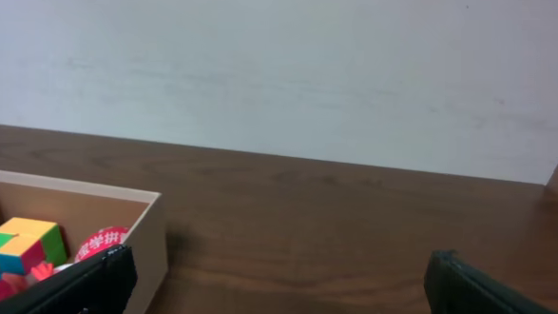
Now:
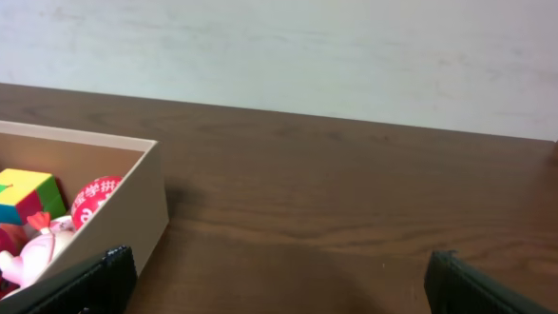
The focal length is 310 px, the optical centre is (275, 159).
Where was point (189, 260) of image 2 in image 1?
[187, 310]
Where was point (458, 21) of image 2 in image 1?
[444, 73]
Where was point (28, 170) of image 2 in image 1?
[34, 219]
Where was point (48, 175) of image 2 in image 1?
[53, 224]
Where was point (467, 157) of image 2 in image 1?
[460, 201]
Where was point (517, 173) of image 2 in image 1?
[509, 218]
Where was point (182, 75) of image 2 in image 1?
[184, 120]
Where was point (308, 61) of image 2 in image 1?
[305, 108]
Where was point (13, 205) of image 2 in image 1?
[18, 255]
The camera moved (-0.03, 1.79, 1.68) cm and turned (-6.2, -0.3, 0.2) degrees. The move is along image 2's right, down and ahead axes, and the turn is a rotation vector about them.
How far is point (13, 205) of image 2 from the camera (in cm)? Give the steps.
Same point in image 1: (18, 255)
Lens distortion: small
With the camera's turn undone = (18, 255) rotated by (6.2, 0.3, -0.2) degrees = (28, 220)
Disparity in x = 28 - 13 = 15 px
Pixels from centre = 28 - 275 = -247 px
Depth = (focal length * move right - pixels from centre * move ahead) / disparity = (310 * (-0.03) - (-247) * 1.68) / 15 = (-9.3 - (-414.96)) / 15 = 405.66 / 15 = 27.0 cm
